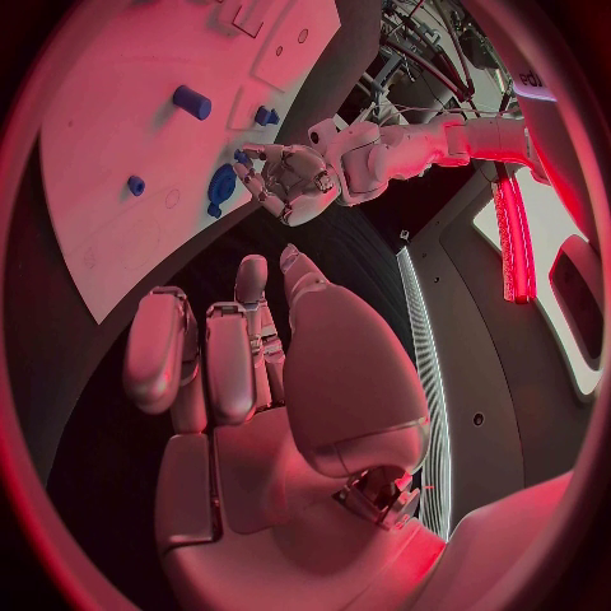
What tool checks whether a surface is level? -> A spirit level
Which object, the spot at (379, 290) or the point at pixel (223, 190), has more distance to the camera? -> spot at (379, 290)
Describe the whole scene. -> A robotic hand fills the foreground, seen through a round fisheye view with a reddish tint. Beyond it, another robotic arm and hand reaches toward a pale board with blue parts on it. Cables and bright light strips are visible to the right.
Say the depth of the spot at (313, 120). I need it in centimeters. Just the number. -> 40.9
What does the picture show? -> It shows two robotic hands near a pale board holding several blue parts, under reddish light.
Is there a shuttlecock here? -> No, there is no shuttlecock in view.
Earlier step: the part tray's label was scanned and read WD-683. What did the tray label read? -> WD-683
